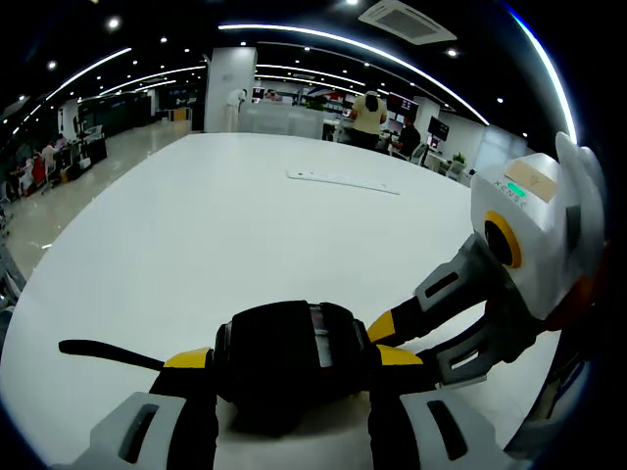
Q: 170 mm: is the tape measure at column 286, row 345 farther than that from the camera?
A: Nope
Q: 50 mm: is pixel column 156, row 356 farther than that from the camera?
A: Yep
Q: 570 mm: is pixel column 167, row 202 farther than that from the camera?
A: Nope
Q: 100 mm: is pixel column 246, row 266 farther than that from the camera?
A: Yep
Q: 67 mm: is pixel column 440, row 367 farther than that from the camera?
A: Yep
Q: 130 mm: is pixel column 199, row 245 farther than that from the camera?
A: Yep
